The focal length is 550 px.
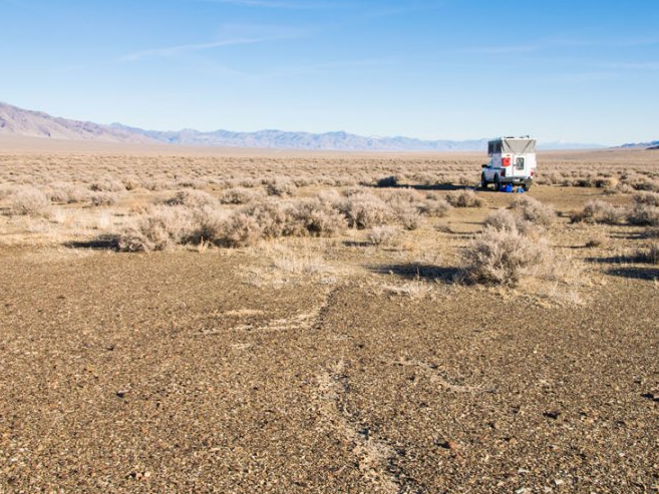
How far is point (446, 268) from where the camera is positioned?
10.7 metres

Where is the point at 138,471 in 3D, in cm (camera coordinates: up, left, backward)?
(-154, 130, -384)

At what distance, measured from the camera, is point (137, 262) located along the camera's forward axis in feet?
37.6

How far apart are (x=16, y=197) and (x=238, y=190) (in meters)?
8.37

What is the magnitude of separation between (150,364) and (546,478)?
400cm

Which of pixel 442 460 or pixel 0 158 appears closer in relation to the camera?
pixel 442 460

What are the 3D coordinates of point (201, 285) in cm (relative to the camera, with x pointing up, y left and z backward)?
(-65, 215, -943)

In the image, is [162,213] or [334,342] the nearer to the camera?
[334,342]

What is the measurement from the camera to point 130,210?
2035 cm

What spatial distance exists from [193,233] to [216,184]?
21.7 meters

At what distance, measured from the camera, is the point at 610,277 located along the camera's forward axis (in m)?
9.83

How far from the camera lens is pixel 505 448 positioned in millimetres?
3997

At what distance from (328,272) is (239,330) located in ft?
11.6

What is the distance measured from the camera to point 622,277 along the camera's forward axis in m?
9.82

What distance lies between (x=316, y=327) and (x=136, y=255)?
21.4 ft

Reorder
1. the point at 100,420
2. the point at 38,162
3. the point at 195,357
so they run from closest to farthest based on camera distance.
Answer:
the point at 100,420
the point at 195,357
the point at 38,162

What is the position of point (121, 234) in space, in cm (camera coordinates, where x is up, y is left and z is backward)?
(27, 466, -1279)

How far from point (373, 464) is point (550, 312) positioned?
473 centimetres

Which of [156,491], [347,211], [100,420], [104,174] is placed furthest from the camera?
[104,174]

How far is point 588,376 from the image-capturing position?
5320mm

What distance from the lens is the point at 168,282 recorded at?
9666mm

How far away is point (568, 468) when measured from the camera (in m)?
3.70

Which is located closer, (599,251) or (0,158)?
(599,251)
